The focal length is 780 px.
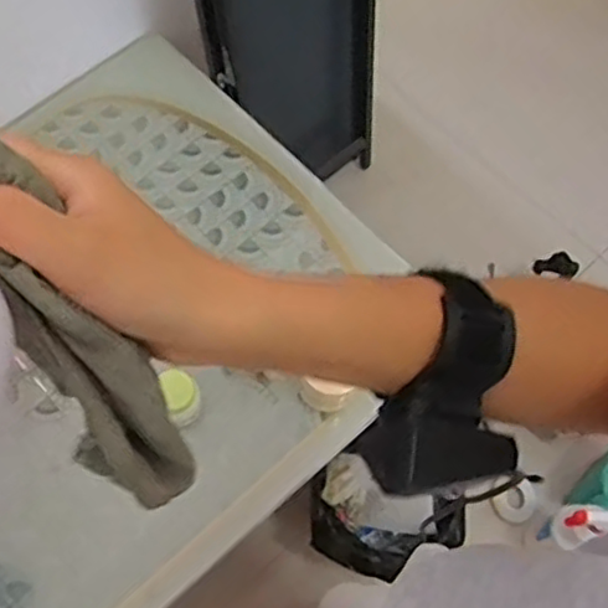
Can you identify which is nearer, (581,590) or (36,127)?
(581,590)

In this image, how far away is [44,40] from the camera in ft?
3.554

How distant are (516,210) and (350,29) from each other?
521mm

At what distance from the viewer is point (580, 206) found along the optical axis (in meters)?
1.586

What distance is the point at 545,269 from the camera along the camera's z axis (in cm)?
147.0

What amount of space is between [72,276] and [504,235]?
1494mm

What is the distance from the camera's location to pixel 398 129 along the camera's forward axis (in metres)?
1.712

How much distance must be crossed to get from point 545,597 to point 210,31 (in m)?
1.006

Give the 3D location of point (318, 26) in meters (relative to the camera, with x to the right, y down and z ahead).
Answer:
(0.023, -0.485, 1.387)

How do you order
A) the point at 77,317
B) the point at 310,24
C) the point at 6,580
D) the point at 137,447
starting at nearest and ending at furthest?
the point at 77,317
the point at 137,447
the point at 6,580
the point at 310,24

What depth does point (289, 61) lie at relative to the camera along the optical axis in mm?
1432

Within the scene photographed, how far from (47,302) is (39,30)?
93.6 cm

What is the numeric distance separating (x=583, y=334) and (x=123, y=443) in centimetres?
20.4

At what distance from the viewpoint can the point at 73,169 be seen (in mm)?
276

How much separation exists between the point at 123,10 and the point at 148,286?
97.3 centimetres

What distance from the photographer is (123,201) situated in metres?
0.275

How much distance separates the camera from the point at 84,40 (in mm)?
1118

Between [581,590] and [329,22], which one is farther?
[329,22]

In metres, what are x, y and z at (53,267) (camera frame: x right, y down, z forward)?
(-0.084, -0.012, 0.258)

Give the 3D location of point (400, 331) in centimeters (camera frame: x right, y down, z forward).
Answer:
(4.0, 1.2, 32.3)

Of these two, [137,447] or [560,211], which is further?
[560,211]

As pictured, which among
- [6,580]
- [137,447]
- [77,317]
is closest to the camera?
[77,317]

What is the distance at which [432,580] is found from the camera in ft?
1.203
